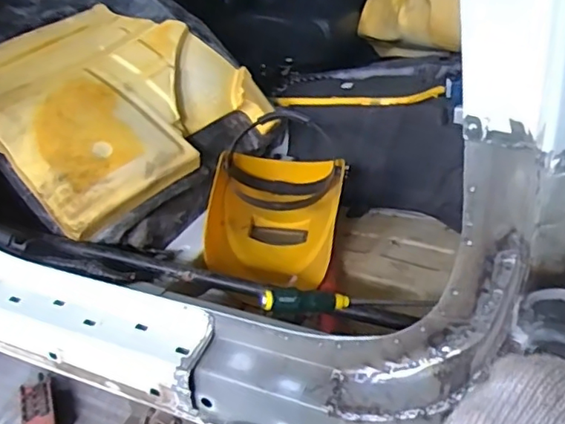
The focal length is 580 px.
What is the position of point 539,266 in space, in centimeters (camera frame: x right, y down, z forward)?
(20.2, 4.3, 46.4)

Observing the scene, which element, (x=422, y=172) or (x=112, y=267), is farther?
(x=422, y=172)

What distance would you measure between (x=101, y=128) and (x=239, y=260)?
0.378 meters

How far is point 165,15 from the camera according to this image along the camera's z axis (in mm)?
1304

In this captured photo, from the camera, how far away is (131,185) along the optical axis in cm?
102.8

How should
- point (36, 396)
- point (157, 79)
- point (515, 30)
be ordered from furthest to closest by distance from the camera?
1. point (36, 396)
2. point (157, 79)
3. point (515, 30)

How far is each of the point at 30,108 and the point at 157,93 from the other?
24.6cm

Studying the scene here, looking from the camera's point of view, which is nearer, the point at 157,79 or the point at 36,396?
the point at 157,79

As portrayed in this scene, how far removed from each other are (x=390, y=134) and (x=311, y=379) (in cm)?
67.2

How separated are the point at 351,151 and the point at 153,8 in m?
0.554

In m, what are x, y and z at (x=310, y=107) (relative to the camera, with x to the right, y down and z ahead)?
(0.063, -0.237, 1.302)

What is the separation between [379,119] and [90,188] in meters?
0.612

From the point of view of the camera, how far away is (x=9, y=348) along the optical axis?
0.950 m

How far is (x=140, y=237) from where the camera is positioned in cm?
105.4

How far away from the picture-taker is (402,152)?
122.9 cm

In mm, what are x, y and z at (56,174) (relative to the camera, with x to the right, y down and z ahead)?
(-413, -69, 1031)

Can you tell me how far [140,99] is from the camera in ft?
3.762

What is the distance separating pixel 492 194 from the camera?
53.0 centimetres

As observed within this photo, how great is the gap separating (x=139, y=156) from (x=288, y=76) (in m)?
0.580

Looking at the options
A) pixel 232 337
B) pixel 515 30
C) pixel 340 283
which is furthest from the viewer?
pixel 340 283

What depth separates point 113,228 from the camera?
3.376 feet

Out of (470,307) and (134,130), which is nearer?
(470,307)

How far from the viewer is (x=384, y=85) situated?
143.7 cm
